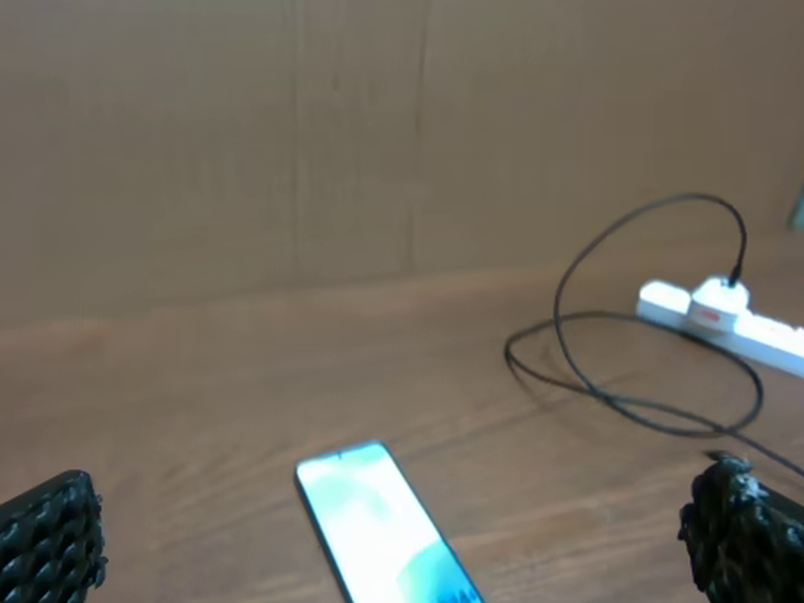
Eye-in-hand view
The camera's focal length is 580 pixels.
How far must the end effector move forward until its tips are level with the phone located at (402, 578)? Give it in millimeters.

176 mm.

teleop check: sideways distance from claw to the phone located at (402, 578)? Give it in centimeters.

Right 1.6 cm.

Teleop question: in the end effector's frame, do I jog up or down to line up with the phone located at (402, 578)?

Down.

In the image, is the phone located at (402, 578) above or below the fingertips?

Below.

